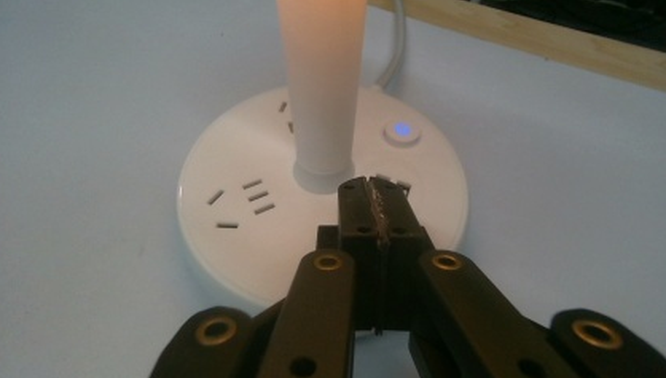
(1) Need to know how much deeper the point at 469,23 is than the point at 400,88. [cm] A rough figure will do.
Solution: 9 centimeters
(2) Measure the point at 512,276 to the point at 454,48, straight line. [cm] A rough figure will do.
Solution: 17 centimeters
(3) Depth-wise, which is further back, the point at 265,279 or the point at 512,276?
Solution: the point at 512,276
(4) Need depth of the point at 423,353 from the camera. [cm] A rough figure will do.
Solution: 7 centimeters
